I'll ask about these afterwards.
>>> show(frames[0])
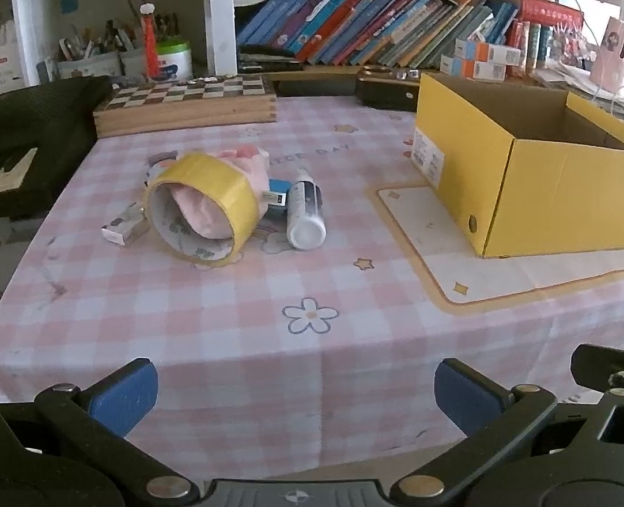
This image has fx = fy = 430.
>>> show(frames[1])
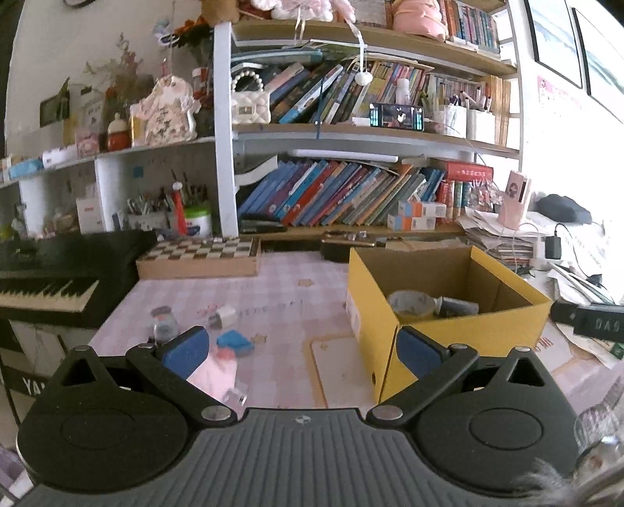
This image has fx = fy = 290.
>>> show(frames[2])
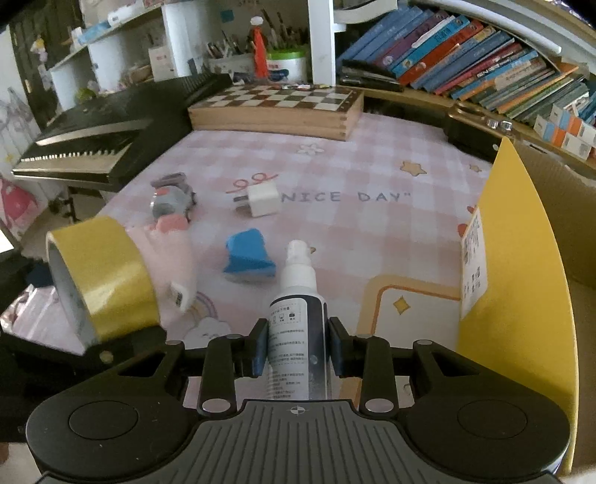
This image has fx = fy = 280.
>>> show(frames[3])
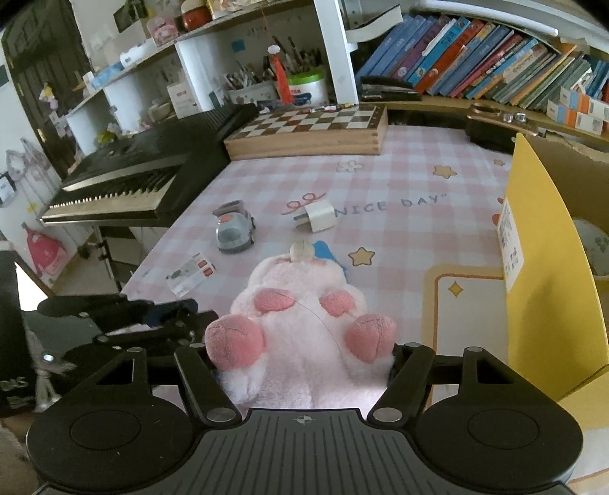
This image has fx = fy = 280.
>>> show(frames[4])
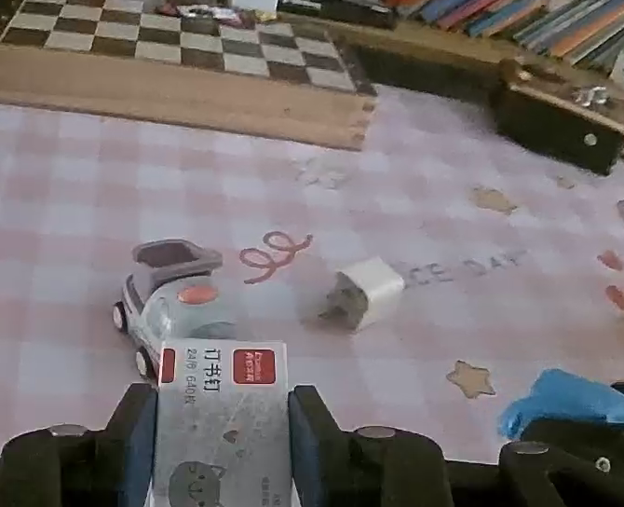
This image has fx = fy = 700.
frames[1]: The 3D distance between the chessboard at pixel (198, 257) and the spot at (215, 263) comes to 41 millimetres.
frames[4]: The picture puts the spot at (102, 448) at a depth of 101 millimetres.
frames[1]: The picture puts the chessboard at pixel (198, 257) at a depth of 614 millimetres.
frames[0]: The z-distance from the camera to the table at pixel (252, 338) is 295 millimetres.
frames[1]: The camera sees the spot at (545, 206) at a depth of 1046 millimetres.
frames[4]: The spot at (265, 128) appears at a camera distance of 490 millimetres.
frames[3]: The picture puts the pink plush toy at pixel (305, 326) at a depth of 98 millimetres.
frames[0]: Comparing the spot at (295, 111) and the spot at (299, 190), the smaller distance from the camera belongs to the spot at (299, 190).
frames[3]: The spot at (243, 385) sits 87 millimetres from the camera.
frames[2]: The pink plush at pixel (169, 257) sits 158 millimetres from the camera.
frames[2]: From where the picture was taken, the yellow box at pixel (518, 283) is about 109 millimetres away.
